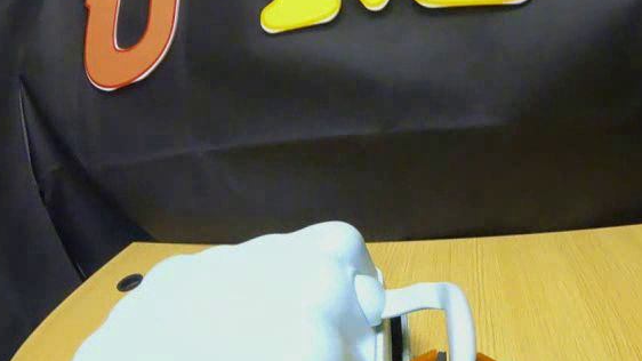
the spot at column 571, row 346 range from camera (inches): 8.9
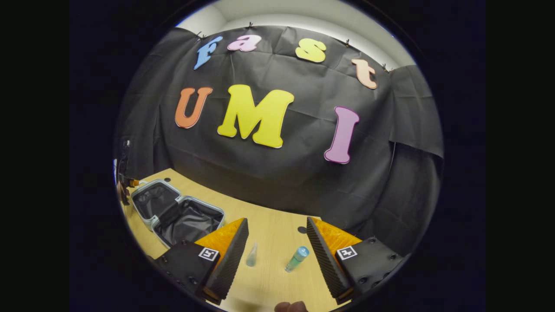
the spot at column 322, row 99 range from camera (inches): 24.5
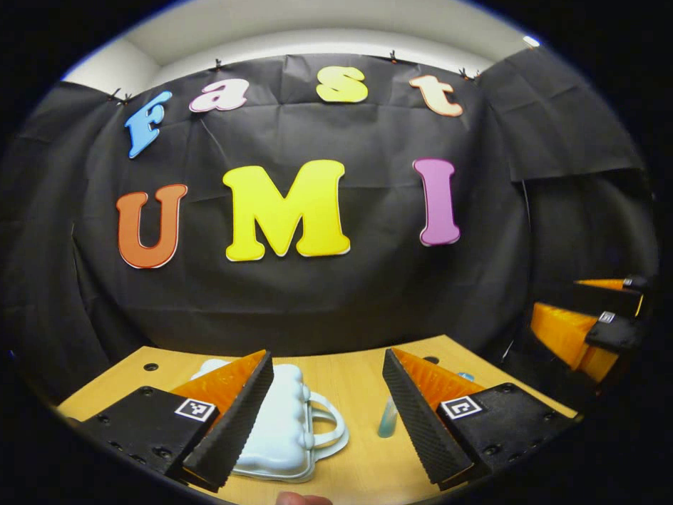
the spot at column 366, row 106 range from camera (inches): 22.5
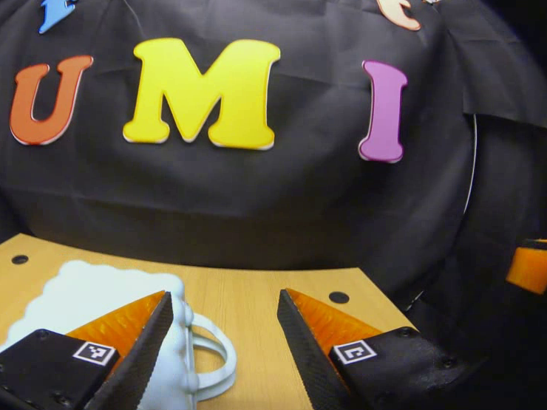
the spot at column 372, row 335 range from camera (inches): 3.4
